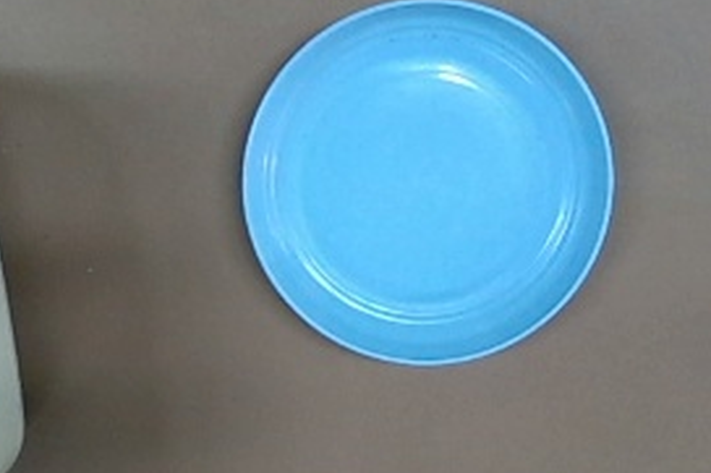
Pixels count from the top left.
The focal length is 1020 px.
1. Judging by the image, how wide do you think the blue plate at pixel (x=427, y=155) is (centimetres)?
19.7
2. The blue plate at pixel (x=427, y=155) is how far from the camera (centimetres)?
55.2
